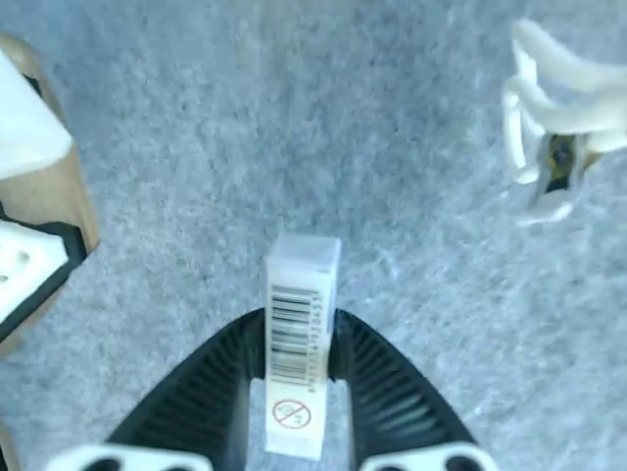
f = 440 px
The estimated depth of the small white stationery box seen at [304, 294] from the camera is 10.9 centimeters.
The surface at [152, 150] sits 16.4 centimeters from the camera.
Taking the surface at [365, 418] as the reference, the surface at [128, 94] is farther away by 7.5 centimeters.
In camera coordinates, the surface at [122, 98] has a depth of 16.1 centimeters.
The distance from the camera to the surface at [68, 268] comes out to 16.0 centimeters.
